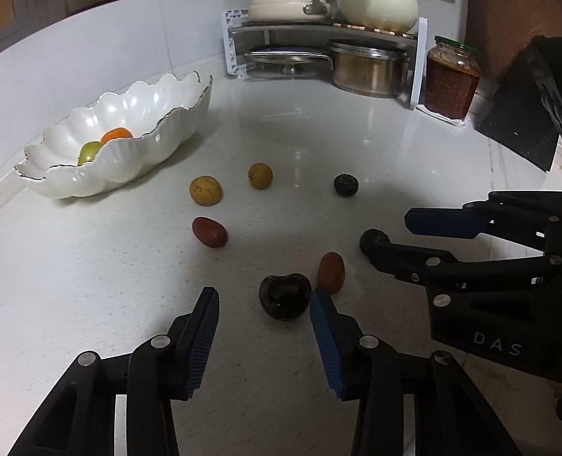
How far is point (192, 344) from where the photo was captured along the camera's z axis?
7.2 centimetres

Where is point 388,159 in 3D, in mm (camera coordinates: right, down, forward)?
(119, -75, 261)

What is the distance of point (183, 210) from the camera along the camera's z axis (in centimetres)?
21.3

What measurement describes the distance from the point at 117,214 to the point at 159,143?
80mm

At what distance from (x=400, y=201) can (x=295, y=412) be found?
0.186 metres

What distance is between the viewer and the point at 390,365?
0.064m

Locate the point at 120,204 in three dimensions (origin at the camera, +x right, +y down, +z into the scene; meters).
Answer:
(-0.160, -0.024, 0.223)

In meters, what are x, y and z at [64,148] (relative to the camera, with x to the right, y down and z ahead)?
(-0.328, -0.123, 0.277)

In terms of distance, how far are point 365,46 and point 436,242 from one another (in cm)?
36.1

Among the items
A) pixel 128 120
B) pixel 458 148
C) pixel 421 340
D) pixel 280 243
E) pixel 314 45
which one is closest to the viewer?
pixel 421 340

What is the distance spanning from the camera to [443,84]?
320mm

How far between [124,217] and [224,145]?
0.140 m

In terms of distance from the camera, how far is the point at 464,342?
65 millimetres

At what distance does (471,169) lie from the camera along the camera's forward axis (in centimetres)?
25.3

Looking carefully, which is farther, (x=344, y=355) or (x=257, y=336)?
(x=257, y=336)

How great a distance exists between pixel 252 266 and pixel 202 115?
19.5 cm

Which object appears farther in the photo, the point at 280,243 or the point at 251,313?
the point at 280,243

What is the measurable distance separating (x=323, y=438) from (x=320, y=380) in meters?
0.034

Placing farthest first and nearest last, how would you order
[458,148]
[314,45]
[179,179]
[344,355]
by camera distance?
[314,45] > [458,148] > [179,179] > [344,355]

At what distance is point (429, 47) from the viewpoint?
0.309 m

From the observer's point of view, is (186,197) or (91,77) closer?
(186,197)

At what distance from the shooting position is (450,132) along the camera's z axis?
1.071ft

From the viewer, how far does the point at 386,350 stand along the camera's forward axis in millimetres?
70
